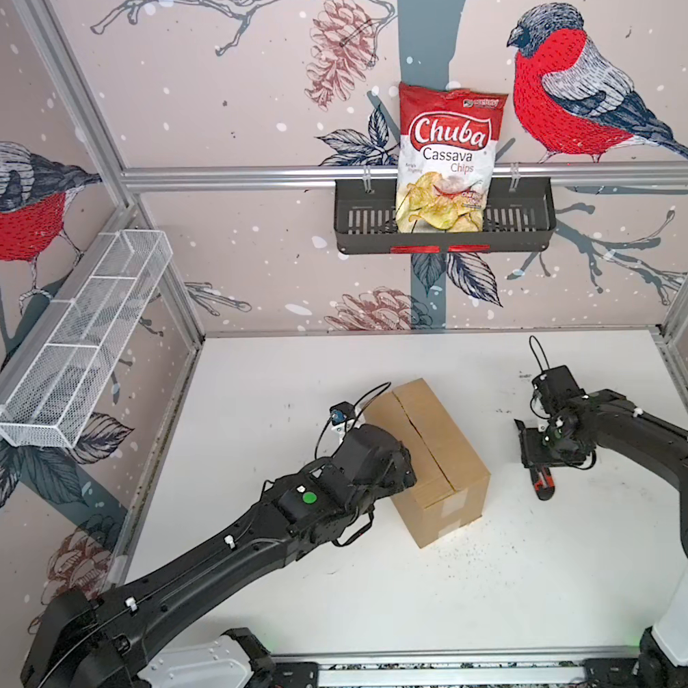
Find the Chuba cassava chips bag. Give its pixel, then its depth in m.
(432, 199), 0.890 m
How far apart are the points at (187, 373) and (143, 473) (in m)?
0.28
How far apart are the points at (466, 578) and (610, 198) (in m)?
0.79
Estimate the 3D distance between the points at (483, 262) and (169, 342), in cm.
76.1
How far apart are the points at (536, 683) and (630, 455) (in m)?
0.40
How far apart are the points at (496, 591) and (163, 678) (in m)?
0.53
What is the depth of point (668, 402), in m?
1.12
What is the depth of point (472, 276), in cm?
117.6
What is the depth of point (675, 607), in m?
0.61
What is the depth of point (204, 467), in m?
1.00
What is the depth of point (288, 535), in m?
0.51
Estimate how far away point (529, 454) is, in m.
0.86
